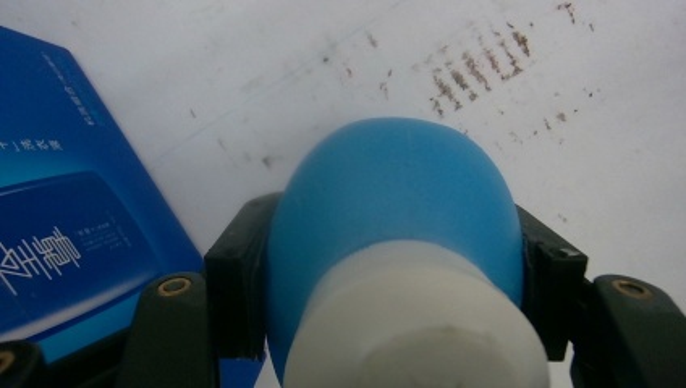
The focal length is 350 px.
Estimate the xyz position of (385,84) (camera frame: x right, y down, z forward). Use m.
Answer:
(0.027, -0.071, 0.227)

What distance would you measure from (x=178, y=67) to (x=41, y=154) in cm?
9.7

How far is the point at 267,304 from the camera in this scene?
0.083 m

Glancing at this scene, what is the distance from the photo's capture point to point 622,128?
22.9 centimetres

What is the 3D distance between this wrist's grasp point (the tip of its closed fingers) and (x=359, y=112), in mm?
131

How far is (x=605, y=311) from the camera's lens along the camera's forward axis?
2.58 inches

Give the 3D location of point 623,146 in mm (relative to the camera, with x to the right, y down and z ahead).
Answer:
(186, -32, 231)

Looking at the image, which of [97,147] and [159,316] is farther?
[97,147]

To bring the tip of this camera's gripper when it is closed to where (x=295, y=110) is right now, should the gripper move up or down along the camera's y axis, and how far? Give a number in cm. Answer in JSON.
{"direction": "up", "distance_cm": 6.2}

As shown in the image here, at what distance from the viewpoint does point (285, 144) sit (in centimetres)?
23.3

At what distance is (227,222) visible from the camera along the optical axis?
24.0 centimetres

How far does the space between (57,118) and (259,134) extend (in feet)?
0.351

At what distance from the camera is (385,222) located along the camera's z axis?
7.5cm

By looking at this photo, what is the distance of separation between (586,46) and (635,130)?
0.065 m

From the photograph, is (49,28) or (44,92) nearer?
(44,92)

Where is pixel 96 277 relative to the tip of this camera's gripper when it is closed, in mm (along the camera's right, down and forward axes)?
(-120, 30, 42)

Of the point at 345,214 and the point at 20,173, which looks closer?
the point at 345,214

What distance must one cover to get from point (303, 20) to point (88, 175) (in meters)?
0.153

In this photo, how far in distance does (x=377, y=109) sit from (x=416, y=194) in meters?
0.161

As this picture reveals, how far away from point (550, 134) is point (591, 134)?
0.027 m

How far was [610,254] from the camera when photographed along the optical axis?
0.796 ft

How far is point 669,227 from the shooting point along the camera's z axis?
0.239 metres

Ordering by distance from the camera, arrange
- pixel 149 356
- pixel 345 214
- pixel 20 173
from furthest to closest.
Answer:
pixel 20 173 → pixel 345 214 → pixel 149 356

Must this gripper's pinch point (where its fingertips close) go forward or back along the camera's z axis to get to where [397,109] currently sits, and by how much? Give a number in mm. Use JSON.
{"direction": "forward", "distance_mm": 116}

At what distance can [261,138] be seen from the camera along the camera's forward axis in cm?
23.3

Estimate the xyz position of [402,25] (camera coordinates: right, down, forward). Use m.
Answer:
(0.037, -0.107, 0.222)

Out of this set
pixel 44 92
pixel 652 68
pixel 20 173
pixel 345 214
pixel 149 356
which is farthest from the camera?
pixel 652 68
